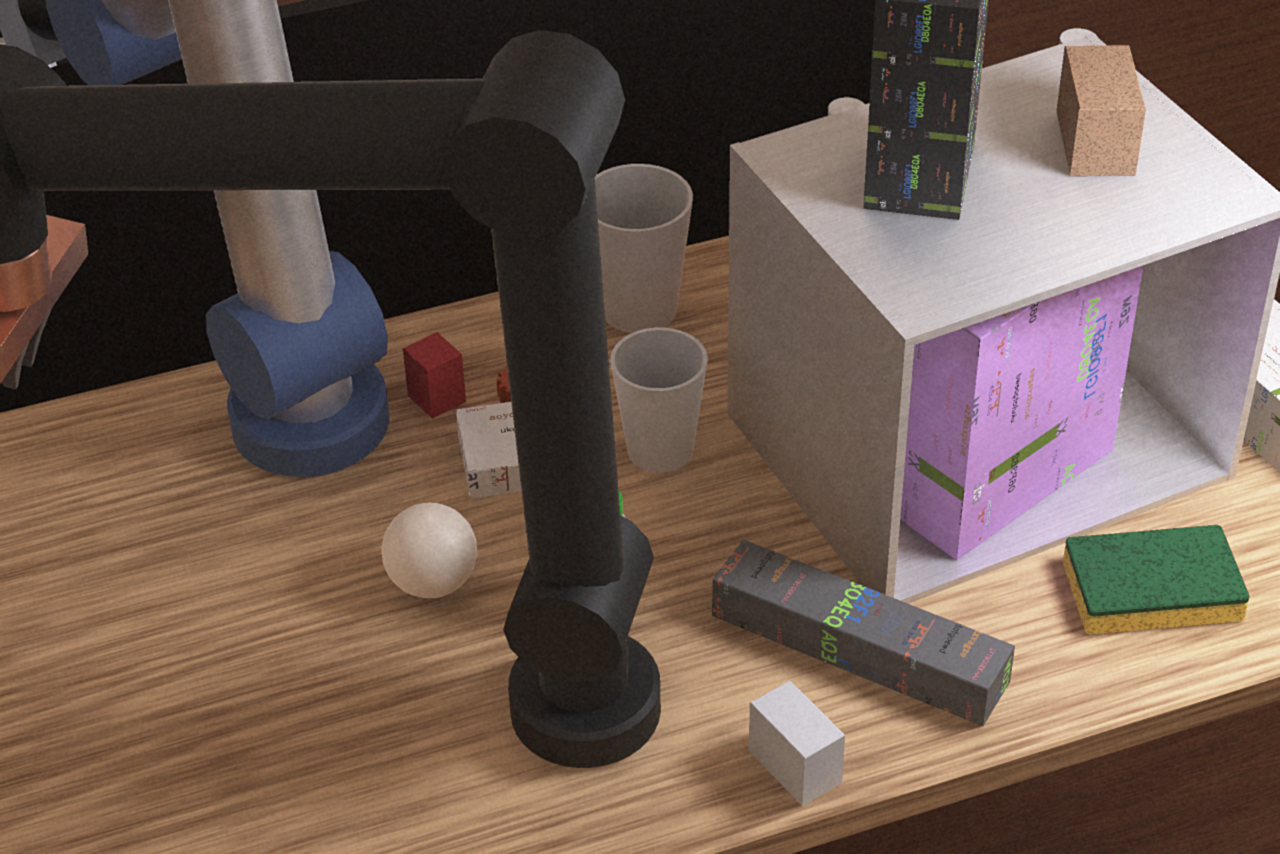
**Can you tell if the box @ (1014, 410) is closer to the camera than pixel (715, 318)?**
Yep

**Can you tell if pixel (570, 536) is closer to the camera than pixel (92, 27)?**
Yep

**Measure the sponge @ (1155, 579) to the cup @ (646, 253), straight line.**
roughly 1.5 feet

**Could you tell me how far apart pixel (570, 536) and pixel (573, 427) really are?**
About 0.3 feet apart.

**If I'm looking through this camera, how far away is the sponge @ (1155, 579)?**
Looks like 5.3 feet.

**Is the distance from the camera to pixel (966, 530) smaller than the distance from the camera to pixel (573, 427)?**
Nope

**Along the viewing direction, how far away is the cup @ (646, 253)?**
Somewhere near 5.8 feet.

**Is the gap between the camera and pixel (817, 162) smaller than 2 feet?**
Nope

